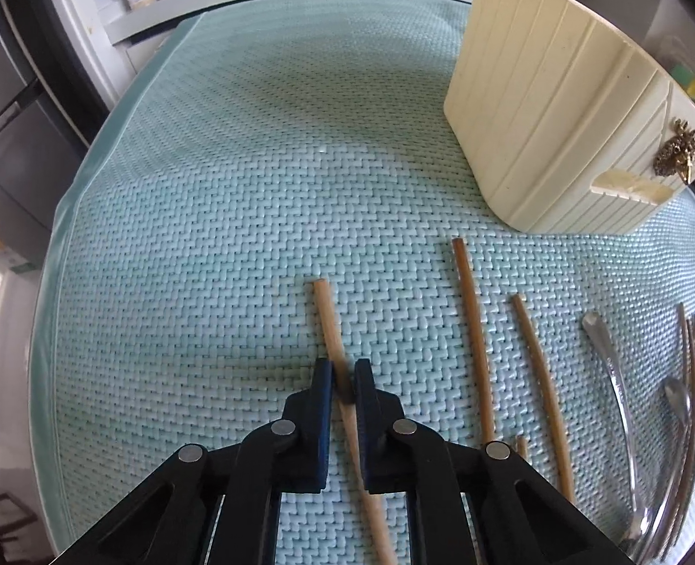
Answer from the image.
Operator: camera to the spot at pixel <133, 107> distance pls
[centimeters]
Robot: 19.7
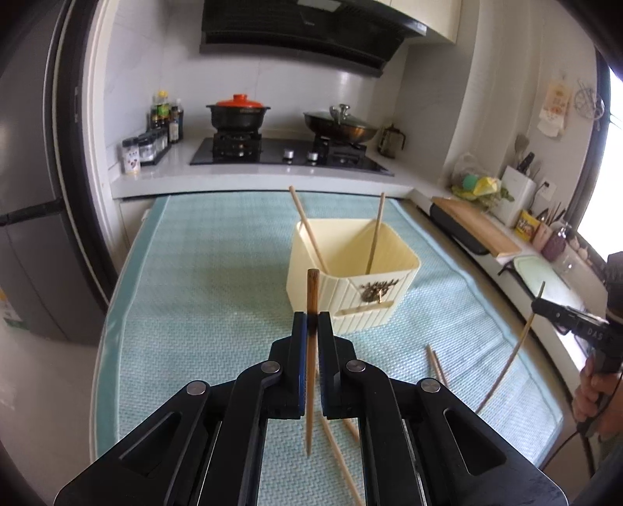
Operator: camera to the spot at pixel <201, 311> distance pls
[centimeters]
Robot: 33.1
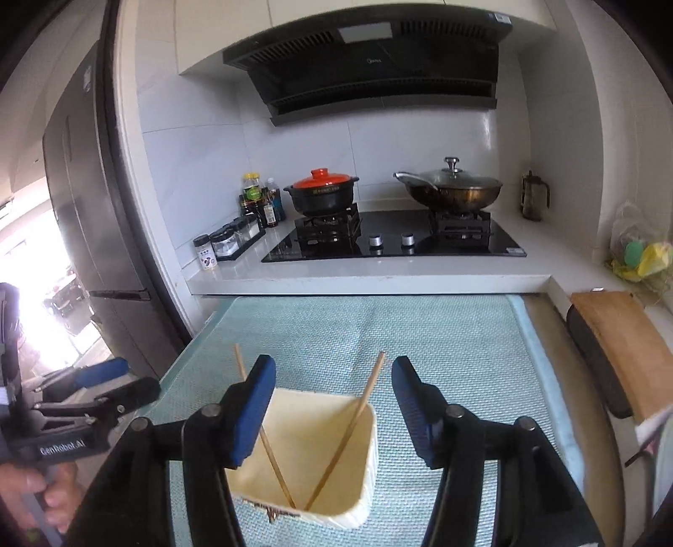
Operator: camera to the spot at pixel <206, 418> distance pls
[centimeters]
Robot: 7.1
